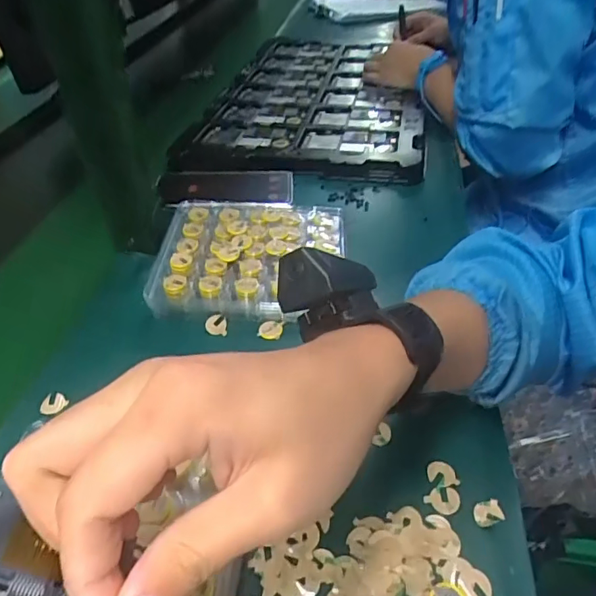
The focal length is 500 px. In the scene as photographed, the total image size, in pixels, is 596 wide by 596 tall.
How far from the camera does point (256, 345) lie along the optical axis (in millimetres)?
428

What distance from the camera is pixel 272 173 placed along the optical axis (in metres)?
0.607

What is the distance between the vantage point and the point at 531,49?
535 mm

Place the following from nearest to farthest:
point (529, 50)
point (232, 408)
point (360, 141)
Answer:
point (232, 408) → point (529, 50) → point (360, 141)

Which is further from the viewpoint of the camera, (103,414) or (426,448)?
(426,448)

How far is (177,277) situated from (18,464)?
0.910ft

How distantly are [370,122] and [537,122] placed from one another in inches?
8.93

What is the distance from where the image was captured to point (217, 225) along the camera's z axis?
1.611 feet

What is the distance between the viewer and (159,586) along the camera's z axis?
0.165 meters

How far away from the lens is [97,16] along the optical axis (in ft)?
1.162

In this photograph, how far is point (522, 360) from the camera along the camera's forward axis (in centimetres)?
32.1

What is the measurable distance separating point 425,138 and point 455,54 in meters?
0.167

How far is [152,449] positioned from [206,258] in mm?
308

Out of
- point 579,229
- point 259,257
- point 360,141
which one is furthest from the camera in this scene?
point 360,141

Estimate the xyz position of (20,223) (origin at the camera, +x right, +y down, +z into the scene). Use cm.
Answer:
(-41.5, -11.1, 74.7)

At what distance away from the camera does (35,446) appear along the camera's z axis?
6.63 inches

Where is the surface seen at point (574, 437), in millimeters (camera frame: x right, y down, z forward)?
(293, 148, 529)

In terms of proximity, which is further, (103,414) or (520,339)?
(520,339)

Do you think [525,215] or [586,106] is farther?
[525,215]

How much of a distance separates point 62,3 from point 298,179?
311 millimetres

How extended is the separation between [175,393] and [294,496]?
0.059 meters

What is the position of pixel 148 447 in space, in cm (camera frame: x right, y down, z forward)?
(-4.8, 4.8, 16.1)

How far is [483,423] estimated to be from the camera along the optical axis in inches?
13.60
